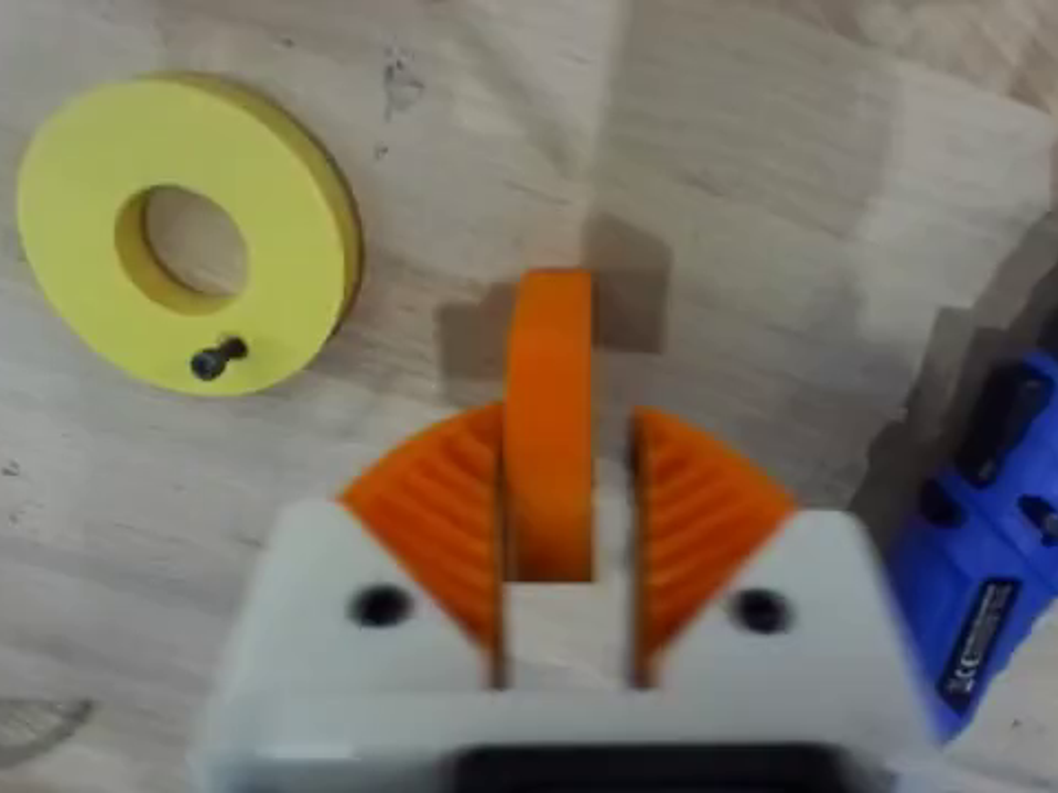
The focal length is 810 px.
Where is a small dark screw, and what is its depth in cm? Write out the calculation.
Pixel: (221, 355)
Edges: (194, 375), (241, 339)
Apparent size = √((241 − 194)² + (375 − 339)²) = 59 px
Physical size ≈ 1.6 cm
Depth = focal length × physical size ÷ apparent size = 810 × 1.6 ÷ 59 = 22.0 cm
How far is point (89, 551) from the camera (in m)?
0.291
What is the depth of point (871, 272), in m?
0.231
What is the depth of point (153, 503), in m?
0.279
